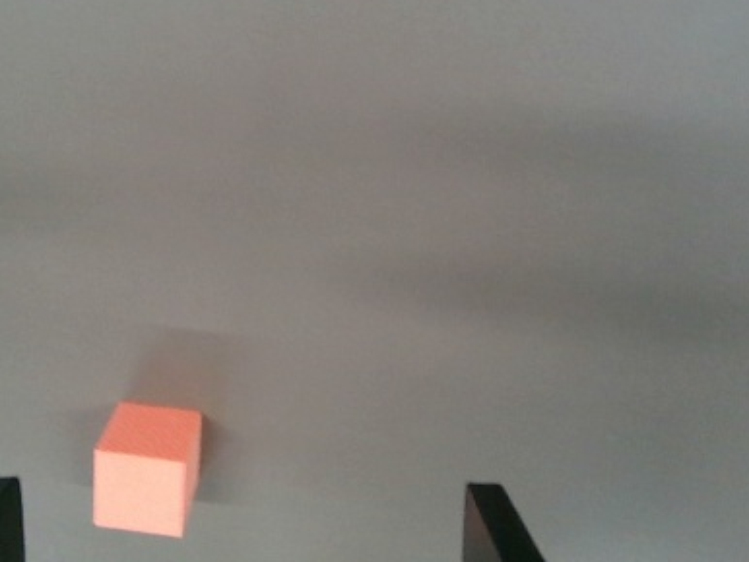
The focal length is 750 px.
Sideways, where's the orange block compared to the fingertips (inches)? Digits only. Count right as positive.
-3.4

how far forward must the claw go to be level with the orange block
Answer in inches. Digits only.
12.6

